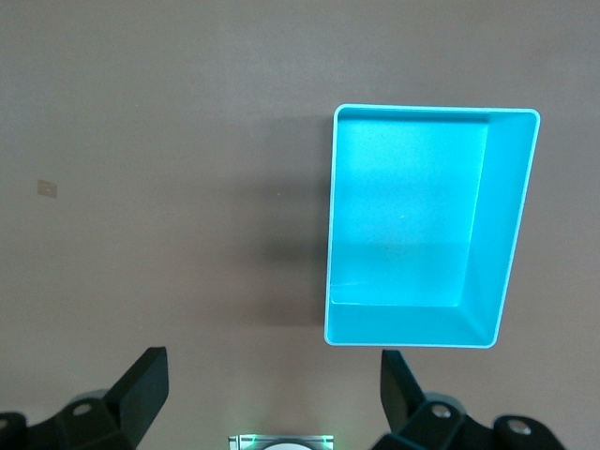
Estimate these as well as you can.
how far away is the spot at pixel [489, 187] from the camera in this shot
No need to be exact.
approx. 20 inches
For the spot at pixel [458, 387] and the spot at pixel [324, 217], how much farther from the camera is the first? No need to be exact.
approx. 3 inches
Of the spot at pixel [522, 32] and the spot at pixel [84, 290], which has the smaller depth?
the spot at pixel [522, 32]
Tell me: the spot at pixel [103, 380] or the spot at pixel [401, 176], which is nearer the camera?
the spot at pixel [401, 176]
